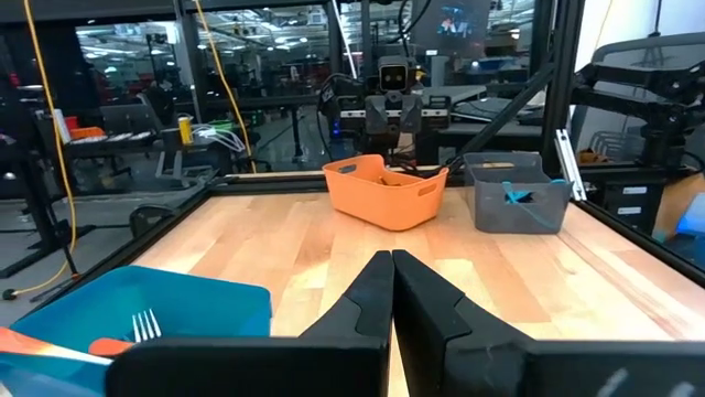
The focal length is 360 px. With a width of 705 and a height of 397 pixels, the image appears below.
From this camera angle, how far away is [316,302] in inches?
15.71

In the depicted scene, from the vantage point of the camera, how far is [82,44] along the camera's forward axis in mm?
3261

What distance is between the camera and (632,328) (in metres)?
0.333

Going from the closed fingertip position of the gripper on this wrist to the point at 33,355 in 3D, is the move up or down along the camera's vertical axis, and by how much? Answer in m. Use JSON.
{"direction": "down", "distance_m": 0.094}

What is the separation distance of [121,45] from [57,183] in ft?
4.519

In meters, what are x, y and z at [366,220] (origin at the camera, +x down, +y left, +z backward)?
(0.029, -0.017, -0.592)

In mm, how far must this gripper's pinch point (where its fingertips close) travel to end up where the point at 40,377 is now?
279

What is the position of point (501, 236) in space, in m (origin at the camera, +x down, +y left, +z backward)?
(0.051, -0.217, -0.529)

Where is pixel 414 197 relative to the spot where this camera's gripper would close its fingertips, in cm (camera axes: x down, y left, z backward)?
(-2.5, -7.9, -43.0)

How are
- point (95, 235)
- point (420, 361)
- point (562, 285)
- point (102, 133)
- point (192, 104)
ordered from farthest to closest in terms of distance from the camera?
1. point (192, 104)
2. point (95, 235)
3. point (102, 133)
4. point (562, 285)
5. point (420, 361)

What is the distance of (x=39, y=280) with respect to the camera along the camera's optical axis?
2.134m

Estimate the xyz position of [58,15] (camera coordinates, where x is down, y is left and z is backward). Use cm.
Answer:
(-161.5, 257.9, -306.6)

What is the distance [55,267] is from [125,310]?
2.587 metres

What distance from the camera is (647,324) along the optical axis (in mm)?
337

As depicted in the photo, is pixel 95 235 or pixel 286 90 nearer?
pixel 95 235

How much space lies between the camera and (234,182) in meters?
0.811

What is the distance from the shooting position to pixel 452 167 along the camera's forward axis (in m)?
0.732

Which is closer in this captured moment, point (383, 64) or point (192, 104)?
point (383, 64)

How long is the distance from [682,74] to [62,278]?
9.492 ft

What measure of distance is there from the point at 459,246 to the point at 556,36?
44.8cm

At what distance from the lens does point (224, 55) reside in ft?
11.192

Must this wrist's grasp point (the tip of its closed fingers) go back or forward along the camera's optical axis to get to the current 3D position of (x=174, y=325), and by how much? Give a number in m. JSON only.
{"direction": "forward", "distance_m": 0.250}

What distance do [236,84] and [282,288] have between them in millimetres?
3486

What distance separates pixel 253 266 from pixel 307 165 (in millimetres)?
3445

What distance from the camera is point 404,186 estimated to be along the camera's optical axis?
0.523m

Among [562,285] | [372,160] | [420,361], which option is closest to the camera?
[420,361]

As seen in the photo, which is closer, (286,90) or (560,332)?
(560,332)
